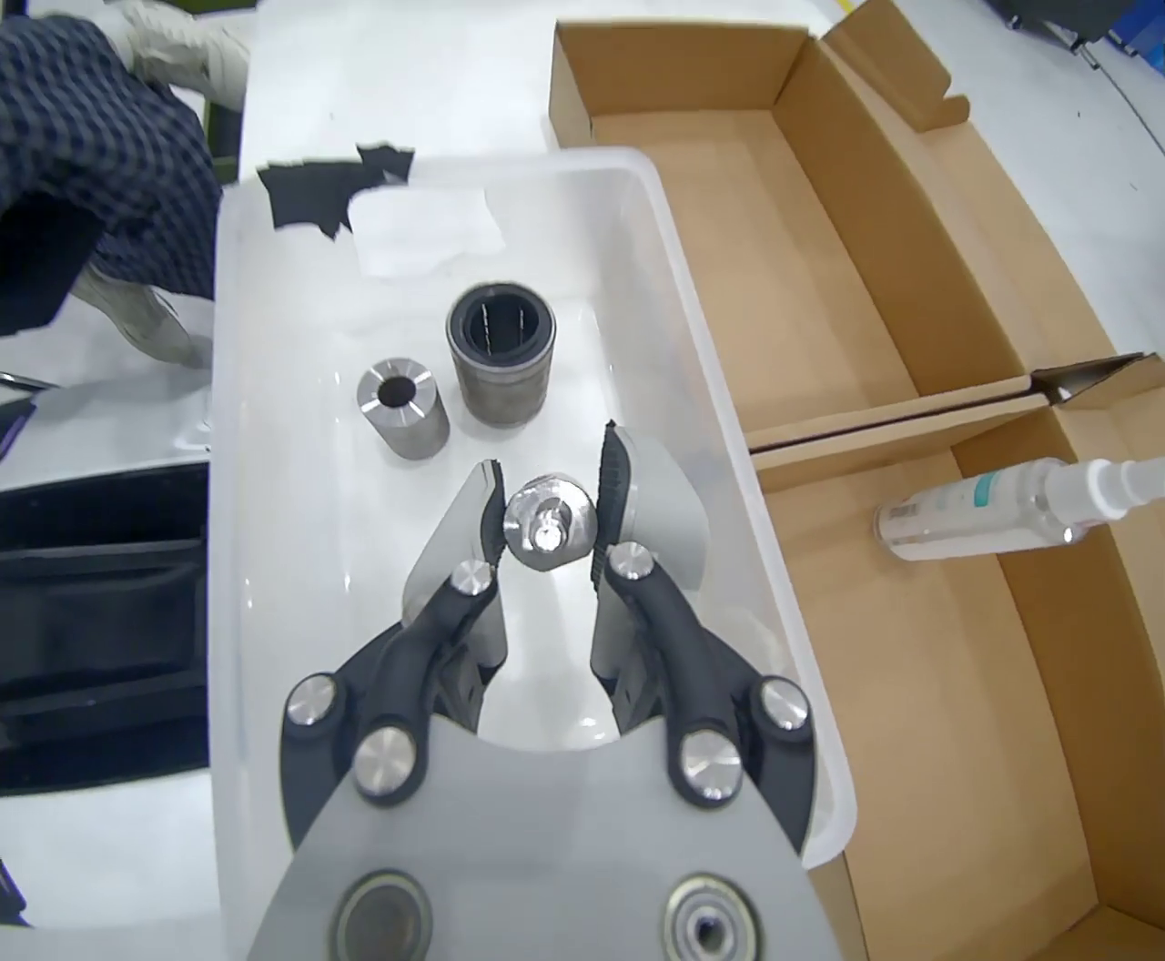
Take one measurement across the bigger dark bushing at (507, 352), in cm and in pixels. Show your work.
Physical span: about 4.8 cm
Edge pixels: (455, 366), (554, 340)
Span in the image = sqrt((554 - 455)^2 + (366 - 340)^2) = 102 px
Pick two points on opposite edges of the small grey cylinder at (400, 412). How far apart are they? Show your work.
Physical span: about 3.7 cm
Edge pixels: (377, 431), (436, 383)
Span in the image = sqrt((436 - 377)^2 + (431 - 383)^2) = 76 px
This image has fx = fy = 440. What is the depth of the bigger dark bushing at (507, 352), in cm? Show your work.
Distance from the camera = focal length * physical span / span in the image = 440 * 4.8 / 102 = 20.7 cm
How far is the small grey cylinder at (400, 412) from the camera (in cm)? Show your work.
Distance from the camera = focal length * physical span / span in the image = 440 * 3.7 / 76 = 21.4 cm
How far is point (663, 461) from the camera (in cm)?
10.9
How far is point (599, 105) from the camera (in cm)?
33.7
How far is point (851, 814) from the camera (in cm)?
13.2
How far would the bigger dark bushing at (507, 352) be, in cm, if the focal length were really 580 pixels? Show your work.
Distance from the camera = focal length * physical span / span in the image = 580 * 4.8 / 102 = 27.3 cm
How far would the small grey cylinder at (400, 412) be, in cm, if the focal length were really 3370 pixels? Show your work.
Distance from the camera = focal length * physical span / span in the image = 3370 * 3.7 / 76 = 164.1 cm
